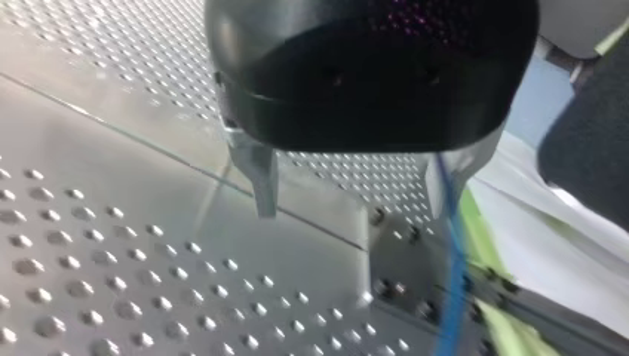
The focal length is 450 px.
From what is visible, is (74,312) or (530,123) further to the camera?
(530,123)

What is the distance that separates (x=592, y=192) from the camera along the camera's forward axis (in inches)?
31.43

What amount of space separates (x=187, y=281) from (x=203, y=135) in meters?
0.140

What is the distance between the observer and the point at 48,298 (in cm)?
16.8

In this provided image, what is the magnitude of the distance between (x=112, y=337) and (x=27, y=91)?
174 mm

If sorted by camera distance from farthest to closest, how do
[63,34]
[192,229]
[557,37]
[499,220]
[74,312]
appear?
[557,37]
[499,220]
[63,34]
[192,229]
[74,312]

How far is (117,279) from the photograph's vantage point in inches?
7.47

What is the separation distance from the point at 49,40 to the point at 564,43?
1.413 m

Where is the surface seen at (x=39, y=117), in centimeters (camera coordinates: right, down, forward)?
(-15.4, -4.1, 24.9)

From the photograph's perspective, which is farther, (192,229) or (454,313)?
(454,313)

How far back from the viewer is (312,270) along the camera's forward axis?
10.09 inches

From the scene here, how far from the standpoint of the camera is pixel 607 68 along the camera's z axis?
2.687 ft

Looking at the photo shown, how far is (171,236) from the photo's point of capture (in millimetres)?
224

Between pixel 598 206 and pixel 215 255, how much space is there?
30.54 inches

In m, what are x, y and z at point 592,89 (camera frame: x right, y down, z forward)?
(0.500, -0.187, 0.828)

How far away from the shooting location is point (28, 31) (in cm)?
31.7

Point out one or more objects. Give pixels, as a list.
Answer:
- cable (453,289)

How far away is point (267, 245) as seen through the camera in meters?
0.255
